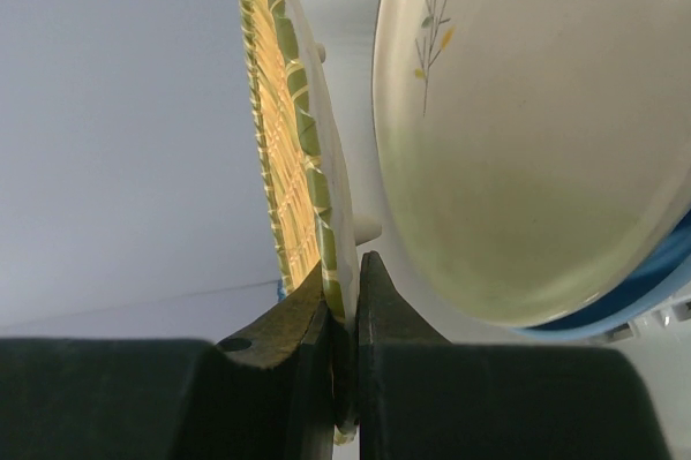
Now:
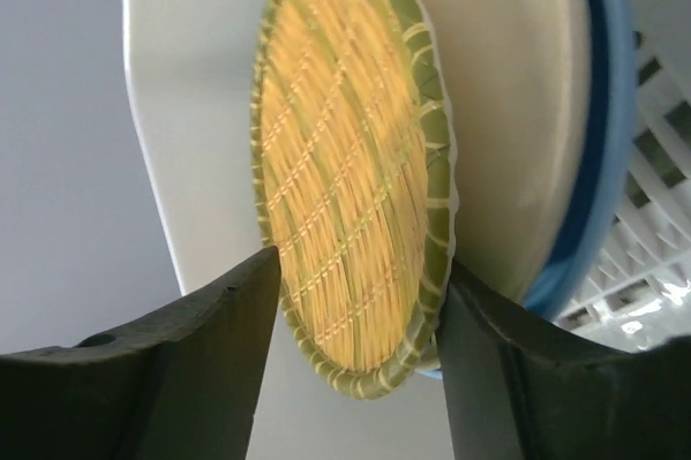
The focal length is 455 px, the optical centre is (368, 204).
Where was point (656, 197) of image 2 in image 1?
out of view
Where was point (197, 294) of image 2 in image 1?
on the gripper
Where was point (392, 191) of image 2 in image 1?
moved
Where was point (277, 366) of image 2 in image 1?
hidden
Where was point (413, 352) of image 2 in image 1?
moved
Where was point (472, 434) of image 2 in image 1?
on the gripper
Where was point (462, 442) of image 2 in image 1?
on the gripper
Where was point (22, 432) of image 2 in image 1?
on the gripper
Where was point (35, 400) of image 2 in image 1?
on the gripper
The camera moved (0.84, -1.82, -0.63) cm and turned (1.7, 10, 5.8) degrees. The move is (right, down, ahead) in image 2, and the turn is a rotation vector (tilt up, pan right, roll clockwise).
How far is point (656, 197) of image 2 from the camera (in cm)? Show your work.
Match in image 1: out of view, so can't triangulate
Estimated depth ≈ 17.4 cm
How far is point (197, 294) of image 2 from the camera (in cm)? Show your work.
Match in image 1: it moves with the camera, so can't triangulate
Estimated depth ≈ 10.2 cm
